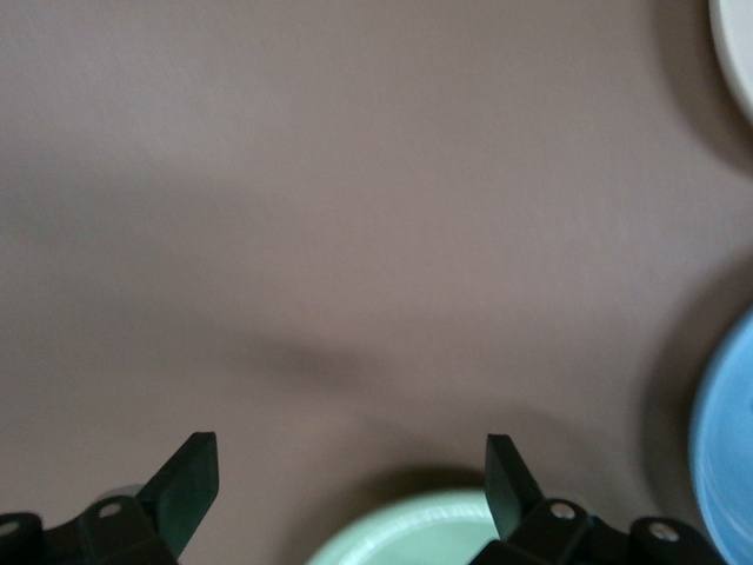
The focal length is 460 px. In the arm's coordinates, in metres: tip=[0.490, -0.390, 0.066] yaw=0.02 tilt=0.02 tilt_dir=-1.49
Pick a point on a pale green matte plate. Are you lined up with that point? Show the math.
Pale green matte plate: at (442, 529)
Where the gripper would land: (360, 392)
Offset right in the image ≈ 0.042 m
Offset up in the image ≈ -0.077 m
Image right, in the arm's axes = (cos(yaw), sin(yaw)) = (cos(0.02), sin(0.02)) = (1.000, 0.020)
Image up, in the arm's axes = (-sin(yaw), cos(yaw)) = (-0.020, 1.000)
Move = offset right × image right + offset up × image up = 0.042 × (1.000, 0.020) + (-0.077) × (-0.020, 1.000) = (0.044, -0.076) m
New position = tip + move = (0.490, -0.390) + (0.044, -0.076) = (0.534, -0.466) m
Distance to move = √(0.044² + (-0.076)²) = 0.088 m
Lined up (within 0.02 m)? 0.088 ≥ 0.02, so no
